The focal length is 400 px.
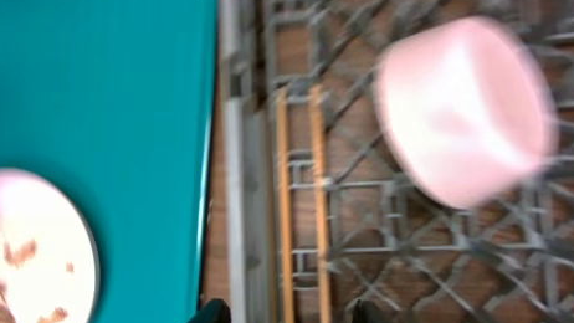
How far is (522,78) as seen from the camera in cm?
23.5

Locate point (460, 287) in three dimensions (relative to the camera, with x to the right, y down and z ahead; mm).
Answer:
(135, 98, 309)

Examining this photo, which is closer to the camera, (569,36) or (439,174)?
(439,174)

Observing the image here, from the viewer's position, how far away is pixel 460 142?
210mm

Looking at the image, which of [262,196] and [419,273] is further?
[419,273]

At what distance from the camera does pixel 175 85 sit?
36.5 centimetres

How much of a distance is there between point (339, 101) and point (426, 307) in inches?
7.06

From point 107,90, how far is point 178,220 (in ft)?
0.46

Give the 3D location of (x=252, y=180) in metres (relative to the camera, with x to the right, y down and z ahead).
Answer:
(-0.024, 0.013, 0.278)

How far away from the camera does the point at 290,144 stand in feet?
1.10

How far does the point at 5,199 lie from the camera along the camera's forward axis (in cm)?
37.7

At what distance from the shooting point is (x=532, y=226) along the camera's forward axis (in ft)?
0.97

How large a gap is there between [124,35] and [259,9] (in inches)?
5.25

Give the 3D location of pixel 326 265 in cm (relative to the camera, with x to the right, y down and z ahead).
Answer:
(3.0, 8.1, 31.0)

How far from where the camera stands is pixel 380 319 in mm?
80

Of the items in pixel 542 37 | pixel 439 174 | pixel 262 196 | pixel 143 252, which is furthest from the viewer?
pixel 143 252

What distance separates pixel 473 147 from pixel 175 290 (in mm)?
267

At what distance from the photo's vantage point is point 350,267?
318 millimetres

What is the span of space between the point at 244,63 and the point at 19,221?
10.75 inches

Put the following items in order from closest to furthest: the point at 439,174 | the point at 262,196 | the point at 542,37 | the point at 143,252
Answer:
1. the point at 439,174
2. the point at 262,196
3. the point at 542,37
4. the point at 143,252

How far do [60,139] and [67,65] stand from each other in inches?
2.81

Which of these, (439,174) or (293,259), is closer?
(439,174)

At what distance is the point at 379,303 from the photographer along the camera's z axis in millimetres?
319
